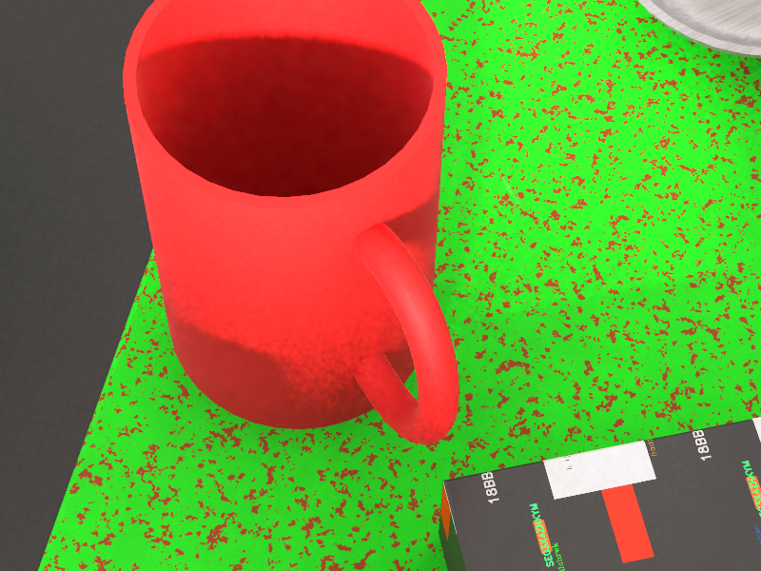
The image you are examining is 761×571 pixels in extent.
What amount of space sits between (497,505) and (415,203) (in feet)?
0.263

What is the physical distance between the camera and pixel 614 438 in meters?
0.510

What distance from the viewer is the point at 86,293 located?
1535 millimetres

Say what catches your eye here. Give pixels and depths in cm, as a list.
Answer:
- mug (306, 262): 43.3 cm

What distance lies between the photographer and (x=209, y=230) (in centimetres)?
42.8

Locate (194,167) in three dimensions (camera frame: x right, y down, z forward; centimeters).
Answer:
(-5.0, -3.2, 50.3)

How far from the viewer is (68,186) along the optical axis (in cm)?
158.7

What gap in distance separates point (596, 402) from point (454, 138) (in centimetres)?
9.6

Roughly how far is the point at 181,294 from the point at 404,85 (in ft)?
0.254

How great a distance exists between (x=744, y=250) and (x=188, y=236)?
0.183 meters

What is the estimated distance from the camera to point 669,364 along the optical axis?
522 millimetres

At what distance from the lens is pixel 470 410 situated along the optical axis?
0.514 m

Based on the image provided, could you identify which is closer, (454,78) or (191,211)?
(191,211)

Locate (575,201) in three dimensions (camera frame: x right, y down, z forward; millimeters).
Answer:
(58, -25, 548)

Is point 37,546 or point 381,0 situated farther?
point 37,546

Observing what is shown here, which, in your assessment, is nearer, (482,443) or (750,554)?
(750,554)

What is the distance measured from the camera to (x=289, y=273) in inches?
17.18

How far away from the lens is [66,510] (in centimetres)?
49.9
